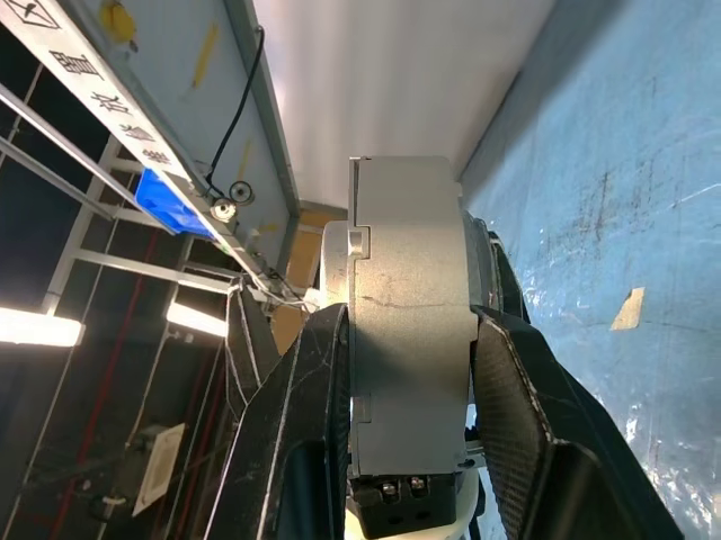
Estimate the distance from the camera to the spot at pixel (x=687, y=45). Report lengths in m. 0.274
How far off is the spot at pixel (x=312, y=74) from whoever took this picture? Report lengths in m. 0.819
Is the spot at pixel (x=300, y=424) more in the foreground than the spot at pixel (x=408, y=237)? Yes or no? Yes
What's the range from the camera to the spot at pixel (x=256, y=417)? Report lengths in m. 0.066
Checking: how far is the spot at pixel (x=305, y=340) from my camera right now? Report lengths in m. 0.079
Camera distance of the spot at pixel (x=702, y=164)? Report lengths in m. 0.231
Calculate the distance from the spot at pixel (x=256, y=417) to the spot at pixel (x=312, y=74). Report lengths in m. 0.847
